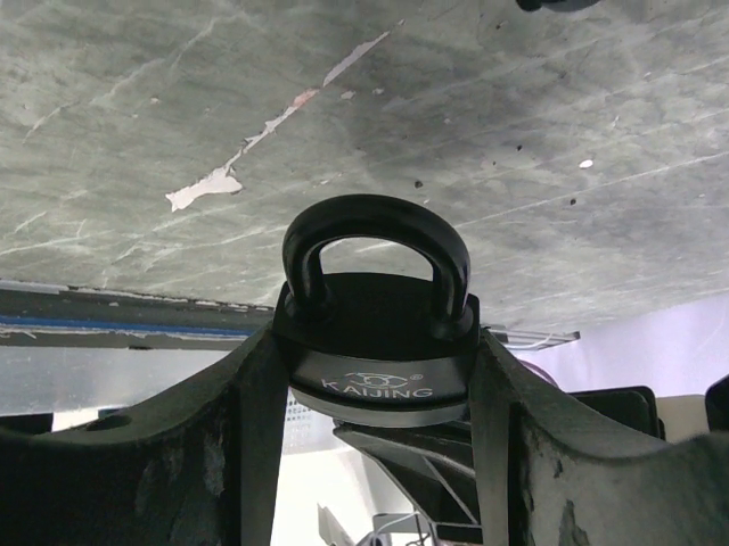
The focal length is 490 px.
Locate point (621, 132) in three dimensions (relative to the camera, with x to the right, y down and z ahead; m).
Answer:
(0.097, -0.053, 0.178)

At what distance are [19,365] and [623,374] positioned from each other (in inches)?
27.12

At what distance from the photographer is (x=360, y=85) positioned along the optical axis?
14.0 cm

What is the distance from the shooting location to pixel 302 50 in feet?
0.412

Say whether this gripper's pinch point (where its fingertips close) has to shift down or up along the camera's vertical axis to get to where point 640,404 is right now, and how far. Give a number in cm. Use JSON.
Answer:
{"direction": "down", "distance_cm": 3.6}

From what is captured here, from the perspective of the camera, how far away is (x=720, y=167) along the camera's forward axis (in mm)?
216

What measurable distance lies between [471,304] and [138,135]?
0.110 metres

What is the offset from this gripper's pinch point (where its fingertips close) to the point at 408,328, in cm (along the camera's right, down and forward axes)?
(0.6, -0.4, -1.8)

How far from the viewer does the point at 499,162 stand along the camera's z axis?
189 millimetres

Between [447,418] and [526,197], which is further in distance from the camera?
[526,197]

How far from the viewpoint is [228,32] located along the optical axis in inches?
4.65

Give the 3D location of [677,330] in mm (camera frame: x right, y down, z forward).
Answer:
(419, 77, 623)

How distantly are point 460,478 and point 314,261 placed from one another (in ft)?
0.433

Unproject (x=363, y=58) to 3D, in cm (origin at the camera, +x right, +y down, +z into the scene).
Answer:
(0.0, -5.6, 13.0)

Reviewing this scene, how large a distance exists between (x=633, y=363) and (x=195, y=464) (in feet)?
2.337

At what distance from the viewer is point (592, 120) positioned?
16.9 centimetres

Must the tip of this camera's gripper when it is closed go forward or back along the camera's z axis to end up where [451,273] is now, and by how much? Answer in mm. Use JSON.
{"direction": "back", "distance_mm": 40}

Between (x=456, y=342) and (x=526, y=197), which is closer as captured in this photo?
(x=456, y=342)

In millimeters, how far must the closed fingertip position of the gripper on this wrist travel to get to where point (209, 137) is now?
81

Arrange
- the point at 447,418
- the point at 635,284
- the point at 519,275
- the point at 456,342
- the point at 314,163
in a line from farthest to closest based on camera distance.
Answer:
the point at 635,284 > the point at 519,275 > the point at 314,163 > the point at 447,418 > the point at 456,342

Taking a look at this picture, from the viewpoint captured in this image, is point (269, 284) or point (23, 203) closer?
point (23, 203)

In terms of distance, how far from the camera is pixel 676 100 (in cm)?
16.2

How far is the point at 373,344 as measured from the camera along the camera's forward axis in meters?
0.129

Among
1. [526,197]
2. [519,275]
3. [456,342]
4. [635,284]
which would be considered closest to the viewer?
[456,342]

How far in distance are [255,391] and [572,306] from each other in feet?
1.466

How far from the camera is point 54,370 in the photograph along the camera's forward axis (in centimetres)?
43.3

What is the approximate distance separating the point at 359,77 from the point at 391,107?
0.056 feet
